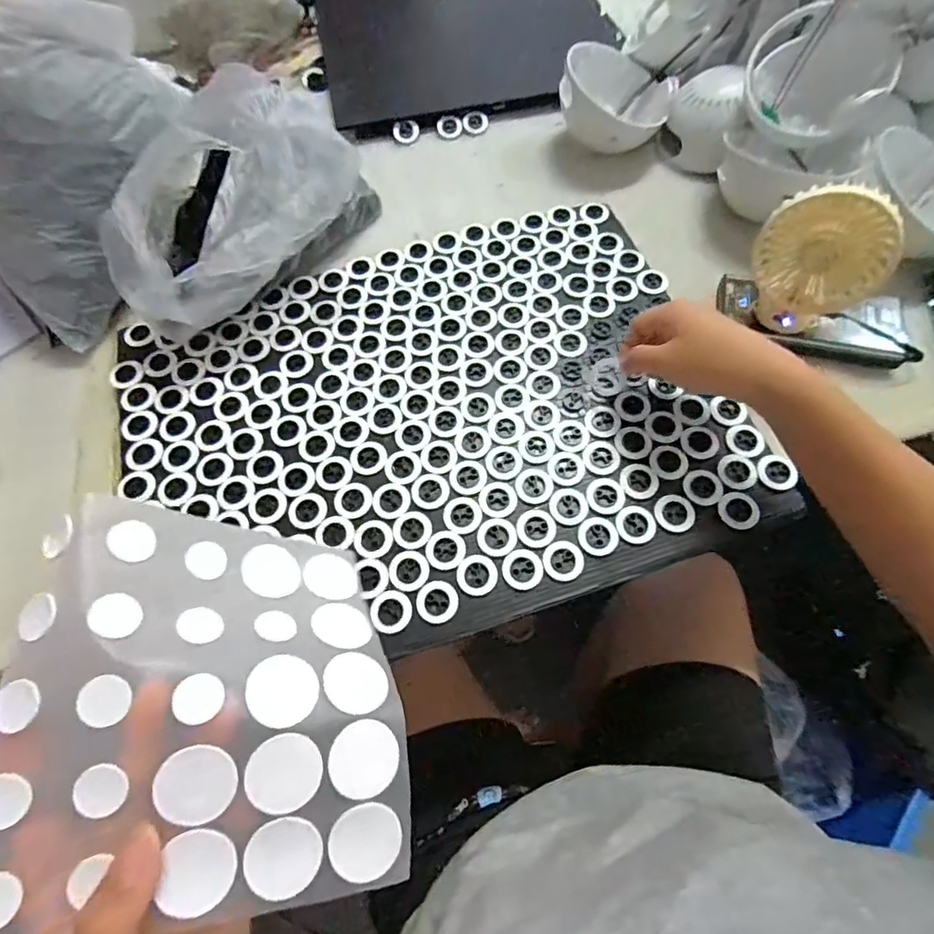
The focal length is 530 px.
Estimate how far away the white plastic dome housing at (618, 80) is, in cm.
56.5
